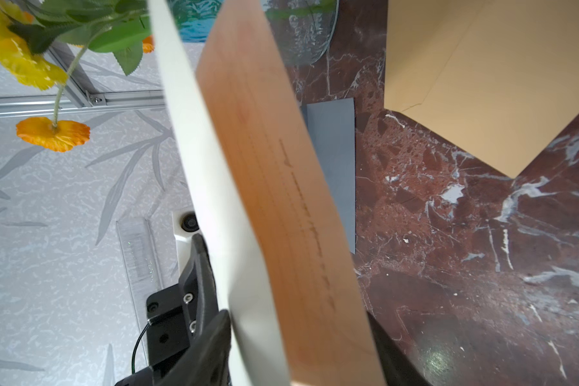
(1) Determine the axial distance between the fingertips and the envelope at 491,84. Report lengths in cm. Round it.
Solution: 12 cm.
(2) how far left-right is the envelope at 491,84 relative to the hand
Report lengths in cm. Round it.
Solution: Around 15 cm to the right.
